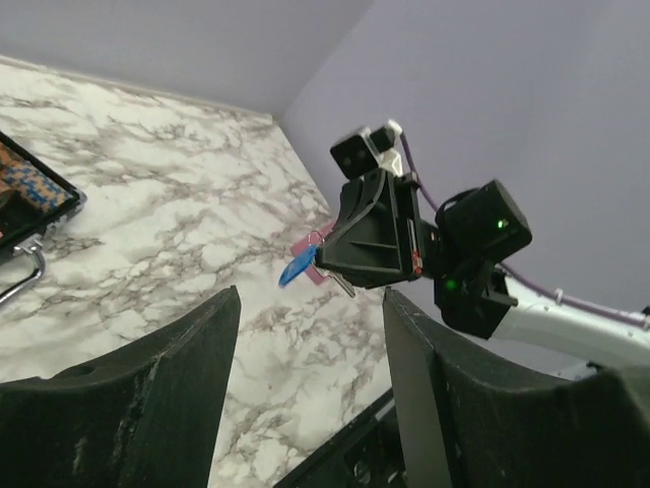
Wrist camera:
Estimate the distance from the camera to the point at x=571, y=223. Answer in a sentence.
That's 73.3 centimetres.
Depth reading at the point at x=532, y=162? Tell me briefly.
Looks like 75.8 centimetres.
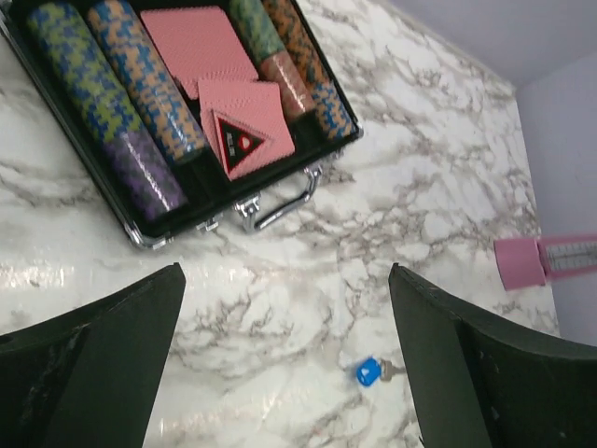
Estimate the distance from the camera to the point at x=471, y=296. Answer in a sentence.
That's 58.3 centimetres.
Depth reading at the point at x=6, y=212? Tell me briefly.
Looks like 26.2 centimetres.
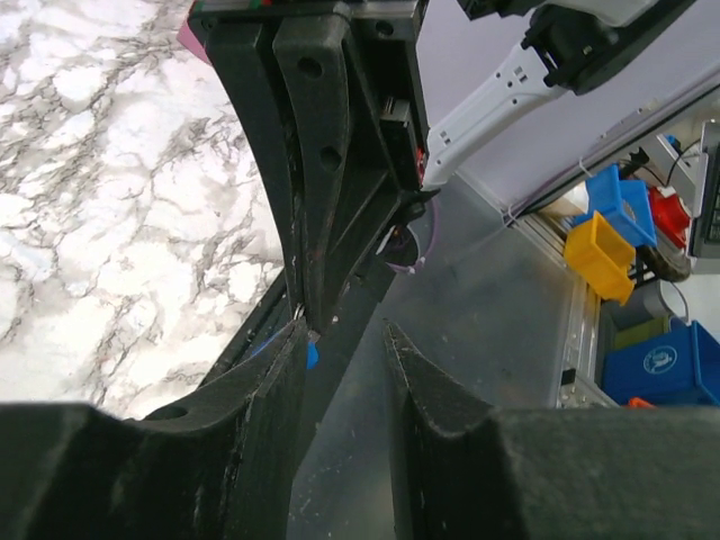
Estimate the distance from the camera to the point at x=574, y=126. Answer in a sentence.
That's 76.0 centimetres.
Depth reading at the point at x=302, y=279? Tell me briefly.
Looks like 18.7 centimetres.
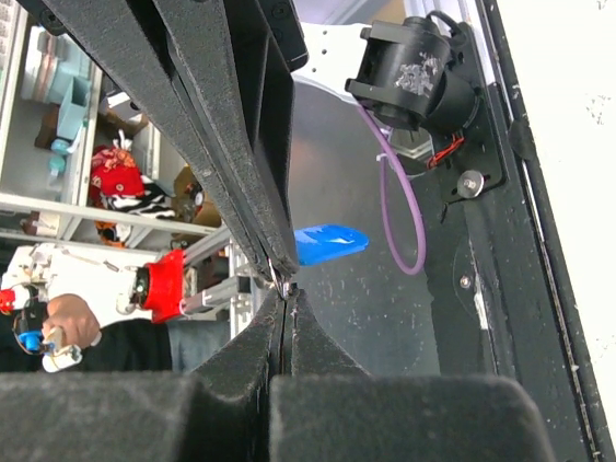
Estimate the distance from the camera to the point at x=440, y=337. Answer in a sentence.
That's 45.2 centimetres.
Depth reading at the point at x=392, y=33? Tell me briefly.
Looks like 36.8 centimetres.
